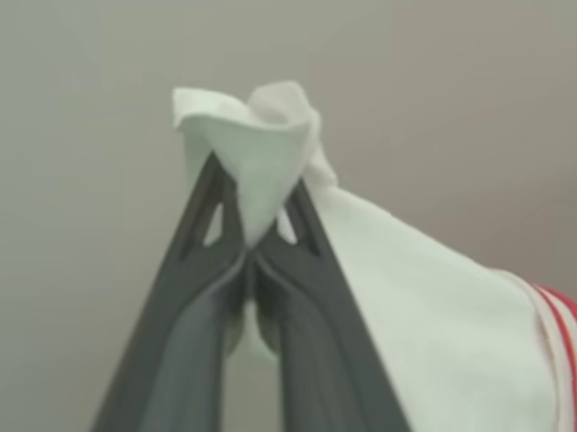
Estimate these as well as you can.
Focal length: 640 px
Prompt: Estimate the distance between the camera and pixel [47, 379].
Response: approx. 0.391 metres

Prompt: Tell me the distance from the viewpoint to pixel [48, 123].
Response: approx. 0.288 metres

Prompt: Pixel [416, 31] is how far from the camera?
Response: approx. 0.355 metres

Prompt: Find the depth of pixel [225, 13].
Response: approx. 0.293 metres

Prompt: Estimate the camera's range to pixel [89, 53].
Response: approx. 0.275 metres

Prompt: Estimate, in the real 3D scene, the distance from pixel [89, 53] to pixel [225, 13].
Response: approx. 0.068 metres

Prompt: How far into the scene is pixel [72, 230], counting from the camera?
Response: approx. 0.331 metres

Prompt: Where along the depth axis is pixel [76, 210], counting from the camera?
Response: approx. 0.324 metres

